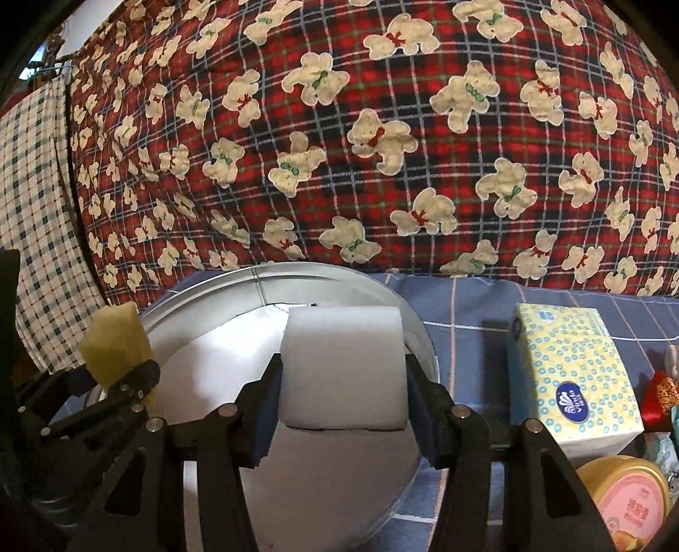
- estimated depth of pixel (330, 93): 21.2 cm
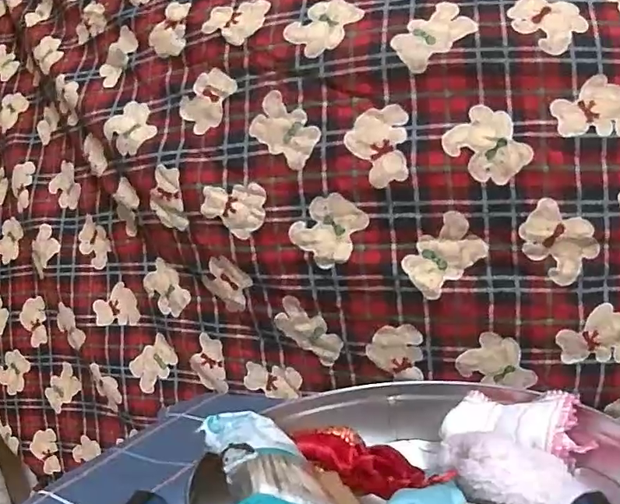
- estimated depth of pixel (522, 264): 38.7 cm
